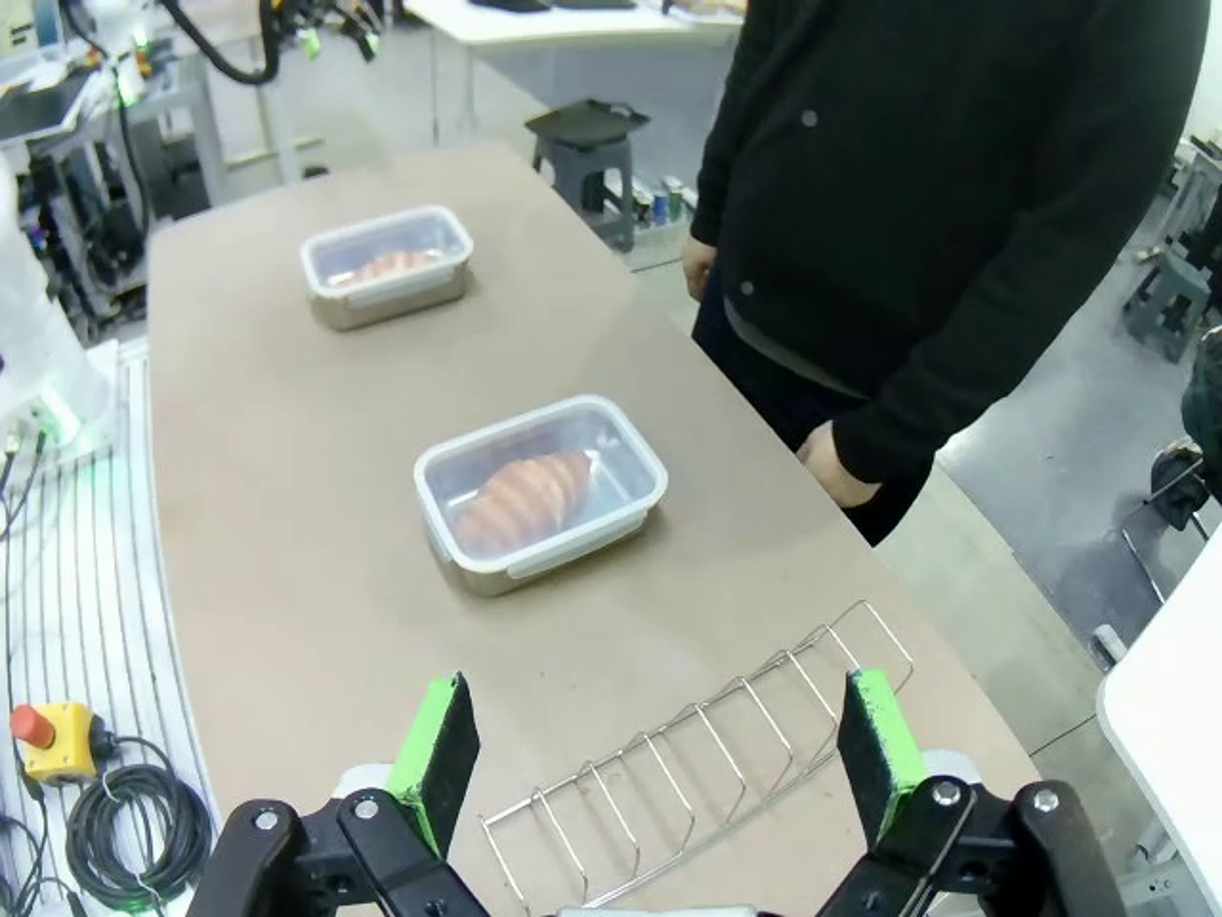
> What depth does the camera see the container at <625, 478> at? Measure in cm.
About 61.1cm.
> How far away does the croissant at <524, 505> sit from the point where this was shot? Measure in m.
Depth: 0.558m.
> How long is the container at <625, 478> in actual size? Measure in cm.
Probably 19.7cm.
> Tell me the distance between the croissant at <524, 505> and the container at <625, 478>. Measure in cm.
The distance is about 10.1cm.
